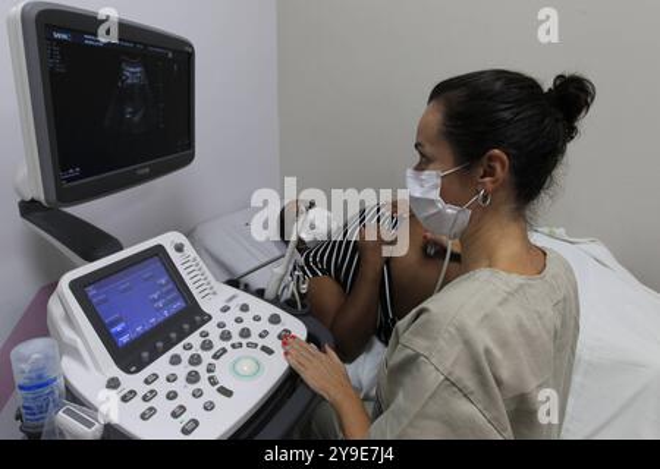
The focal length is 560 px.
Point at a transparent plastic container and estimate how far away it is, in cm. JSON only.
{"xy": [38, 381], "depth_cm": 87.1}
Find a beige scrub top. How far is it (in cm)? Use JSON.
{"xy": [483, 359], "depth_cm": 82.2}
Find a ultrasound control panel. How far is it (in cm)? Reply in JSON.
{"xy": [169, 342], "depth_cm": 100.8}
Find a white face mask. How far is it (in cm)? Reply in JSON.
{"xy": [436, 205], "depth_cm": 105.5}
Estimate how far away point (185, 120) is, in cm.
120.7
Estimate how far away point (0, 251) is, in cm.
113.6
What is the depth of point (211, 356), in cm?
99.1
